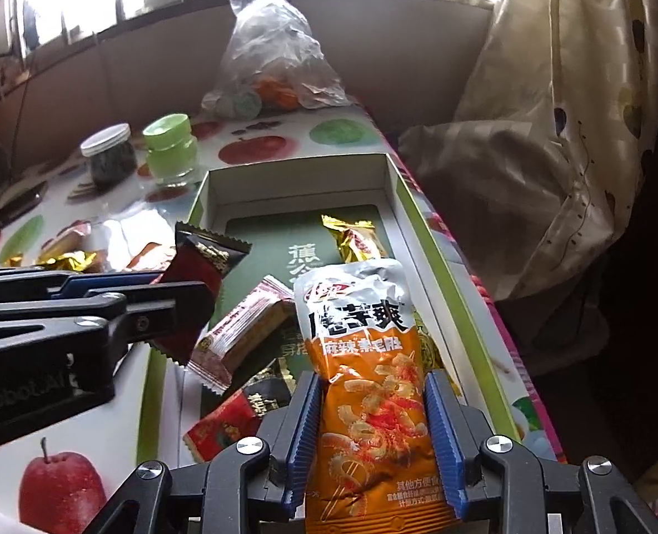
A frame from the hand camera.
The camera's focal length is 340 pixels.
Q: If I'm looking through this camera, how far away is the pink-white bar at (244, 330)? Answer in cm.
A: 16.3 cm
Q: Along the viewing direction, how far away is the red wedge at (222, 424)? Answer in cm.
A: 13.4 cm
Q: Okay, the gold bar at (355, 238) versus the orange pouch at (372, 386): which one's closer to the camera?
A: The orange pouch
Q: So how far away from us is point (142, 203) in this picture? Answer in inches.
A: 12.3 in
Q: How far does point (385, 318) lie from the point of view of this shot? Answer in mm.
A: 134 mm
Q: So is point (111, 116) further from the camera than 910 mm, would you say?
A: No
